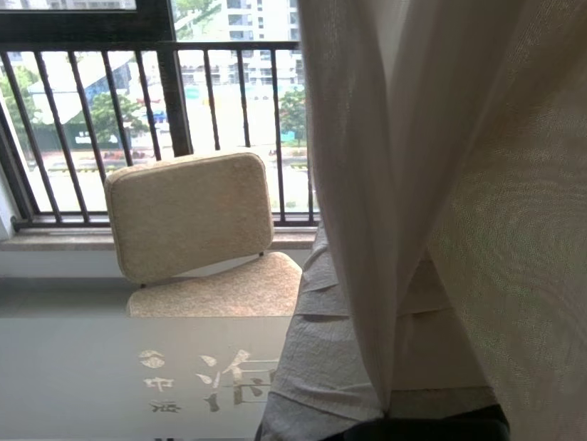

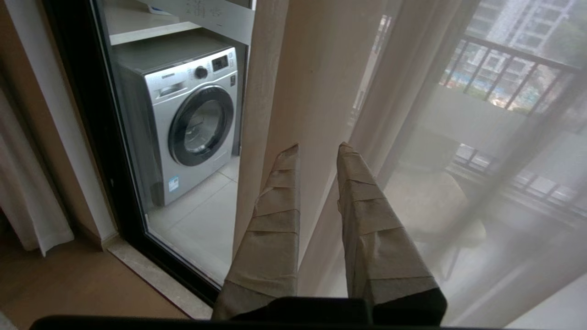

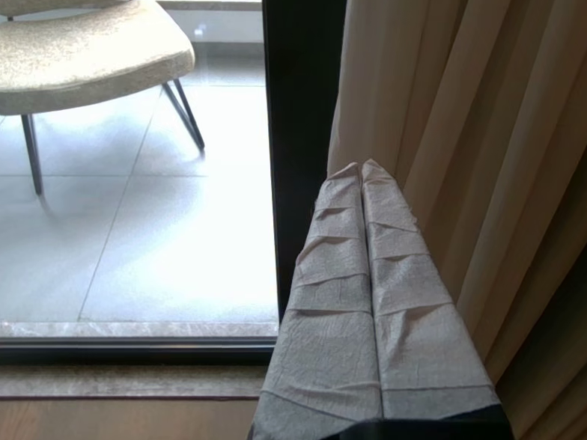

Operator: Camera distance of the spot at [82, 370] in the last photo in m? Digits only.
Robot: 1.29
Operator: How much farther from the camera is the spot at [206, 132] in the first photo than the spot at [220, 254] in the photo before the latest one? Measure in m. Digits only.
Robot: 0.35
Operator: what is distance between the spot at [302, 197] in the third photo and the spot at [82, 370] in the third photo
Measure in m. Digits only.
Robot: 0.83
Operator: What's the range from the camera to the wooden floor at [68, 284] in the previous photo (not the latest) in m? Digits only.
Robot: 1.32
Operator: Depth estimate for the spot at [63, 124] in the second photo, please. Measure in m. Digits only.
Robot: 1.04
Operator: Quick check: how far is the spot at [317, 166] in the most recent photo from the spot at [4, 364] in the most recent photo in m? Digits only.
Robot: 1.04
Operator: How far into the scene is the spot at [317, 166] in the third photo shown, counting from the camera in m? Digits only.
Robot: 0.81
